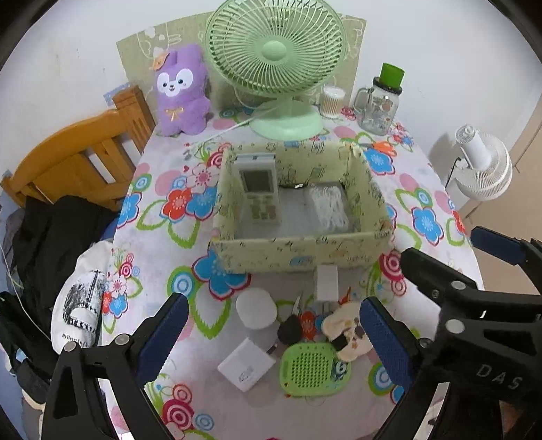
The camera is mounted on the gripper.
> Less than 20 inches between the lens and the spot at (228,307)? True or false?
True.
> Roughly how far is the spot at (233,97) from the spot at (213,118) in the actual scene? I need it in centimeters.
They're about 8.2 centimeters apart.
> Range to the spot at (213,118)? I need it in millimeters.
Somewhere near 493 millimeters.
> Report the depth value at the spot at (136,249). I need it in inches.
Somewhere near 12.0 inches.
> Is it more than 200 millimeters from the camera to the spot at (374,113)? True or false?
True.
